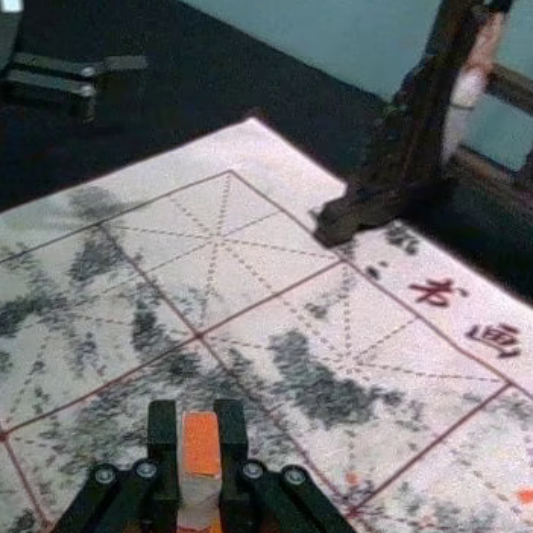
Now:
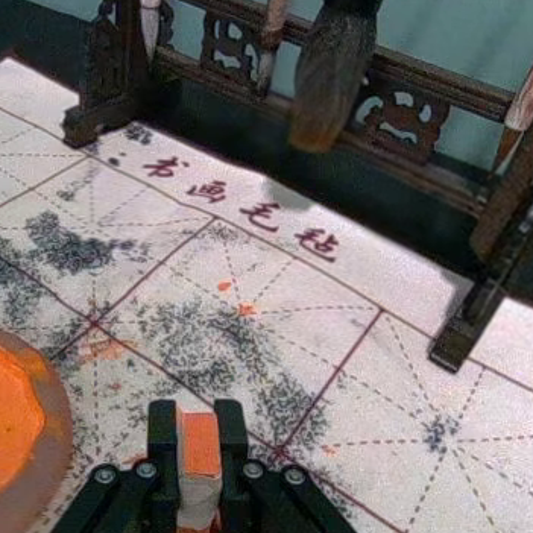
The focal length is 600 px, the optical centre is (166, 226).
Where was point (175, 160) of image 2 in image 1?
[449, 284]
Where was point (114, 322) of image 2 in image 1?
[379, 515]
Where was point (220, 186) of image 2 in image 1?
[512, 333]
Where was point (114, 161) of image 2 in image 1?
[373, 273]
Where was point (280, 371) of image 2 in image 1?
out of view
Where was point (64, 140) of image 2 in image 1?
[314, 234]
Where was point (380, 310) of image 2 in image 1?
out of view
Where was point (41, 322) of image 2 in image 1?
hidden
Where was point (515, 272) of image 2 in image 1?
out of view
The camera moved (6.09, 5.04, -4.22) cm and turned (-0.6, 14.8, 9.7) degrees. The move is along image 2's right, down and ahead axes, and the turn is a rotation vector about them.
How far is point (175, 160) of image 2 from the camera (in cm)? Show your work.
Same point in image 1: (449, 284)
Lens distortion: small
Corrected for the turn = (449, 284) rotated by (0.6, -14.8, -9.7) degrees = (282, 241)
Shift in x = 282 - 175 = 107 px
Pixels from centre = 282 - 166 = 116 px
Depth = (focal length * move right - pixels from centre * move ahead) / shift = (600 * 6.09 - 116 * (-4.22)) / 107 = (3654 - (-489.52)) / 107 = 4143.52 / 107 = 38.7 cm
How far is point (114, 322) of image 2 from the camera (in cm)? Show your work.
Same point in image 1: (379, 515)
Lens distortion: small
Corrected for the turn = (379, 515) rotated by (0.6, -14.8, -9.7) degrees = (257, 465)
Shift in x = 257 - 114 = 143 px
Pixels from centre = 257 - 166 = 91 px
Depth = (focal length * move right - pixels from centre * move ahead) / shift = (600 * 6.09 - 91 * (-4.22)) / 143 = (3654 - (-384.02)) / 143 = 4038.02 / 143 = 28.2 cm
